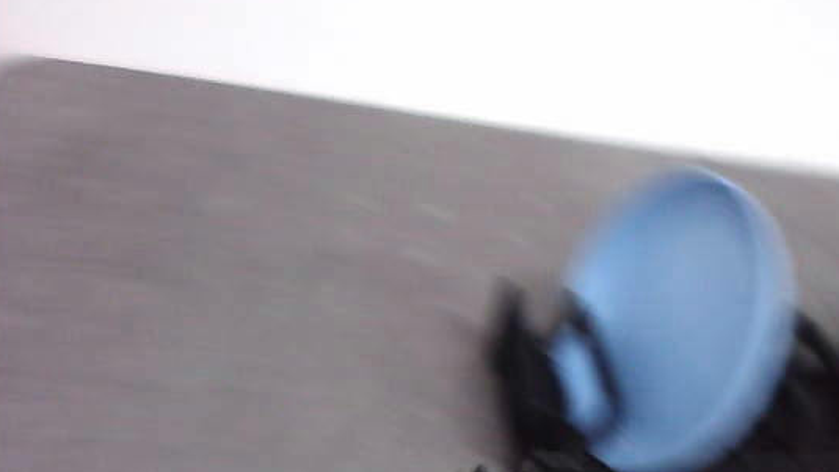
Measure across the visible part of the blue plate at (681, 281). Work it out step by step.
Actual size ≈ 19.1 cm
Edges: (605, 462), (741, 190)
Apparent size = √((741 - 605)² + (462 - 190)²) = 304 px
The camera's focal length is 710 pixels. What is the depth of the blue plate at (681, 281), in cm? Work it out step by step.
Distance = focal length · actual size / apparent size = 710 · 19.1 / 304 = 44.6 cm
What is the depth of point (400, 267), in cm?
62.2
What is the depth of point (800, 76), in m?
0.864
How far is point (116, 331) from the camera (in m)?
0.506
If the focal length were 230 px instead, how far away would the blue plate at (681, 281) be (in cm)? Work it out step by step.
Distance = focal length · actual size / apparent size = 230 · 19.1 / 304 = 14.5 cm
